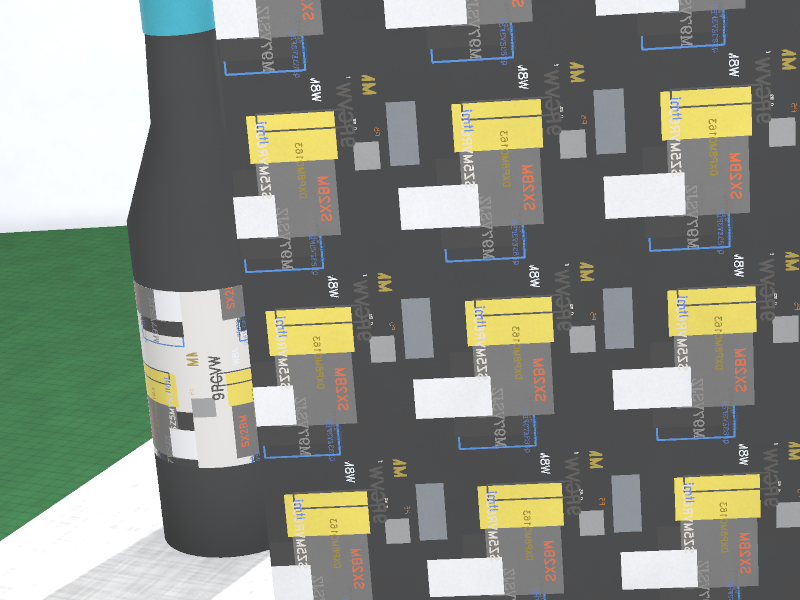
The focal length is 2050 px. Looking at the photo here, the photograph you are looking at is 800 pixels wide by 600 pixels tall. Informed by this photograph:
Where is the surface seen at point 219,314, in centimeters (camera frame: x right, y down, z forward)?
(-7.1, 0.6, 81.1)

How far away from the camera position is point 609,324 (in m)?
0.646

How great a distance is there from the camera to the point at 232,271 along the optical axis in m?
0.808

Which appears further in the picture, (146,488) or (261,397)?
(146,488)

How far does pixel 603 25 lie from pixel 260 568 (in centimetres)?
31.1

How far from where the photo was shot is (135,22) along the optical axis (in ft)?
12.781

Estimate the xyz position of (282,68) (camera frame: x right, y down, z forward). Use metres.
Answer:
(-0.036, -0.071, 0.626)

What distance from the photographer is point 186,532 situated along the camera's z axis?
2.775 ft

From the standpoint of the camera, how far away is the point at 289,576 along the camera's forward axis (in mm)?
680

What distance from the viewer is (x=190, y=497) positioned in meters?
0.839

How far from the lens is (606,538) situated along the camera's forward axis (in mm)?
669

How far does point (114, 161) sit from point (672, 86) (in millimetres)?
3428

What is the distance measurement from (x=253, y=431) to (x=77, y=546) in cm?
9.8

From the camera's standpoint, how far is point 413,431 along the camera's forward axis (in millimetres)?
661

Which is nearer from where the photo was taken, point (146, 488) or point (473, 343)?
point (473, 343)

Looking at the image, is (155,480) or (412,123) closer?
(412,123)

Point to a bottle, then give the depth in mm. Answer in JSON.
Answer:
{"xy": [194, 295], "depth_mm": 808}

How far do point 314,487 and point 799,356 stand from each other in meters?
0.161
